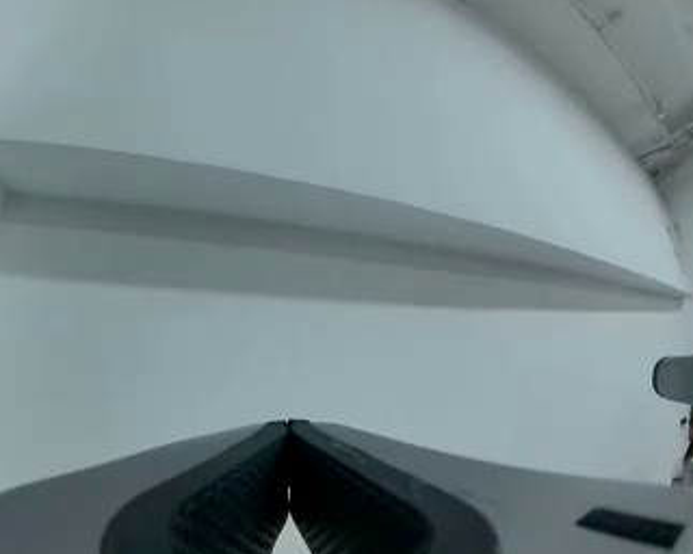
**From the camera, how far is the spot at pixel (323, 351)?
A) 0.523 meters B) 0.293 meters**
A)

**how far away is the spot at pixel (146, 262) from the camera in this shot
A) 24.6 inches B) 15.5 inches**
B)

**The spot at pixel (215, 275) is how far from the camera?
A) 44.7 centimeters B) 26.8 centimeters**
A)

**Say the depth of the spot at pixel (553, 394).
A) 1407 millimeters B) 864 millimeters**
B)

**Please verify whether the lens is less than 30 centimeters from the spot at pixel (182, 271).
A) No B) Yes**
A)

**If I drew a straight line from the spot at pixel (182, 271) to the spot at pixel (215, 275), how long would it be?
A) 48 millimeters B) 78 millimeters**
A)

